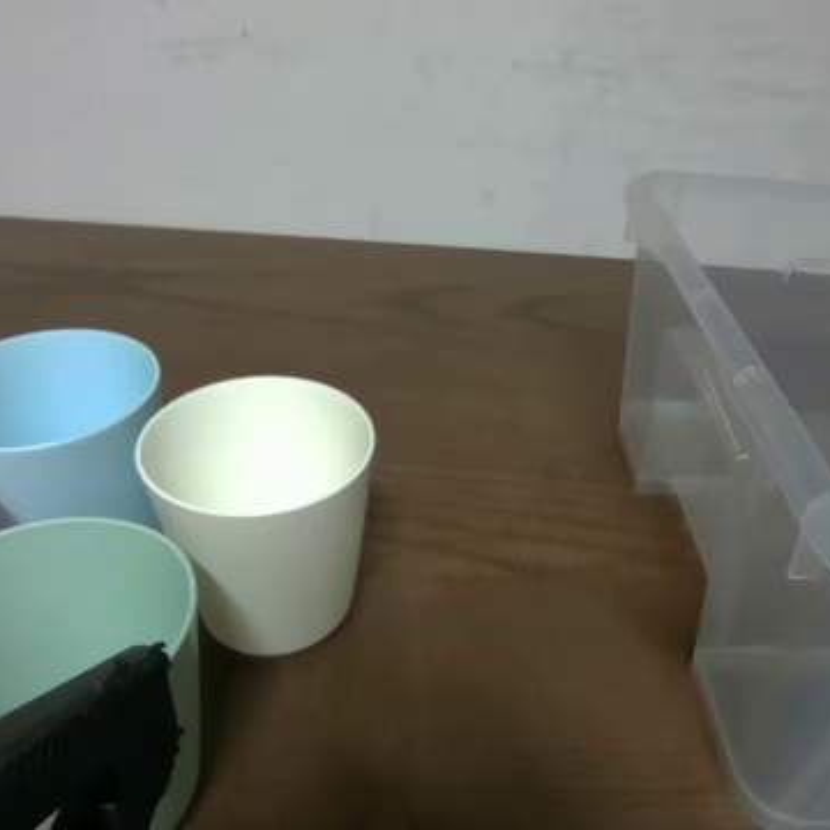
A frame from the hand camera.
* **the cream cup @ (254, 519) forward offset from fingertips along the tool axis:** 12.0 centimeters
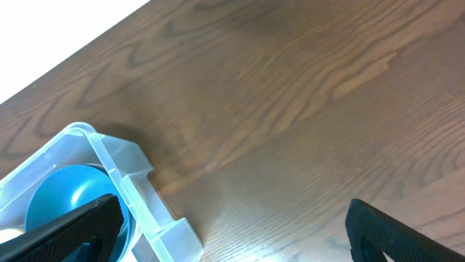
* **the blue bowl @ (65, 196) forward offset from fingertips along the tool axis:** 23.5 centimeters
